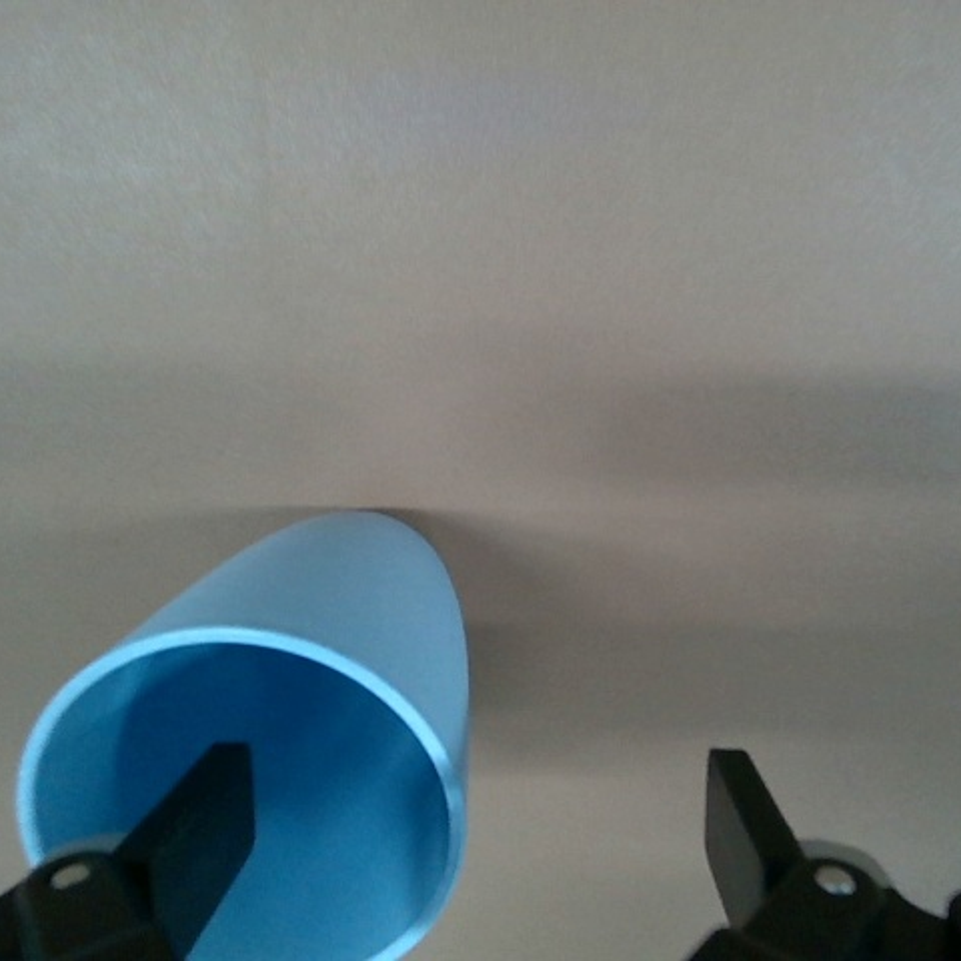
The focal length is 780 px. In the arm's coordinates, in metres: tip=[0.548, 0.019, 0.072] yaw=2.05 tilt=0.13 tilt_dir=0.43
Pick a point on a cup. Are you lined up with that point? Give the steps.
Cup: at (343, 601)
Spot straight below the gripper: (486, 765)
Gap right in the picture ≈ -0.027 m
Gap up in the picture ≈ 0.040 m
Picture right, in the arm's axes = (cos(yaw), sin(yaw)) = (cos(2.05), sin(2.05)) = (-0.461, 0.887)
Picture up, in the arm's axes = (-sin(yaw), cos(yaw)) = (-0.887, -0.461)
Move = gap right × picture right + gap up × picture up = -0.027 × (-0.461, 0.887) + 0.040 × (-0.887, -0.461) = (-0.023, -0.042) m
Target = tip + move = (0.548, 0.019) + (-0.023, -0.042) = (0.525, -0.023) m
Distance to move = √((-0.023)² + (-0.042)²) = 0.048 m
Lined up (within 0.02 m)? 0.048 ≥ 0.02, so no
